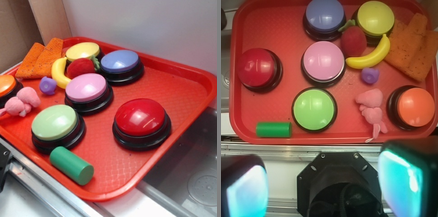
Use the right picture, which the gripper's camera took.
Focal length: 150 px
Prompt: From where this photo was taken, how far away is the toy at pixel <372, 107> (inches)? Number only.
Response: 10.4

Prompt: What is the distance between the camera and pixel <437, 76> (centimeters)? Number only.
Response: 29.1

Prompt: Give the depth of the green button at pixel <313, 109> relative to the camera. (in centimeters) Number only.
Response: 25.9

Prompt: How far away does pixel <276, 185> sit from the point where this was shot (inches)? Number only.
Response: 10.9

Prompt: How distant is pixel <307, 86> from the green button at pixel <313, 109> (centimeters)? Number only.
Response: 5.9

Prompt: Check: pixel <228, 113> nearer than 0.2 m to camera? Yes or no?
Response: no

